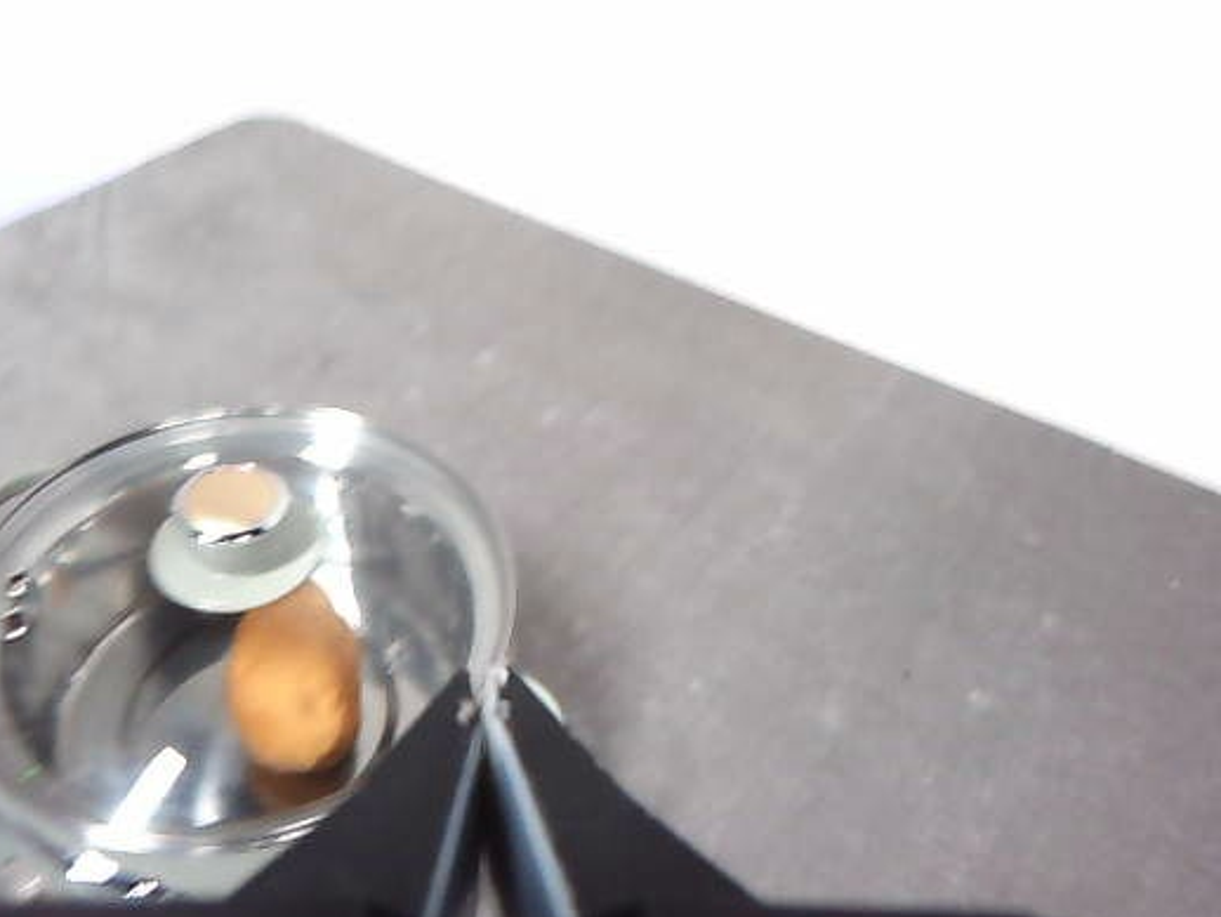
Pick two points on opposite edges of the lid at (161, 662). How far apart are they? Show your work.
Actual span ~ 23.2 cm
Edge pixels: (8, 795), (412, 447)
Span in pixels = sqrt((412 - 8)**2 + (795 - 447)**2) = 533 px
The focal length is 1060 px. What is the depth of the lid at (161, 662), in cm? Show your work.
Distance = focal length * actual span / span in pixels = 1060 * 23.2 / 533 = 46.1 cm
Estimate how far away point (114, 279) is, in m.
0.871
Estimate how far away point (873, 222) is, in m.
0.786
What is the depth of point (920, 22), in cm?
69.3
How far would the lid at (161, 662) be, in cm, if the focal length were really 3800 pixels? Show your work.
Distance = focal length * actual span / span in pixels = 3800 * 23.2 / 533 = 165.4 cm
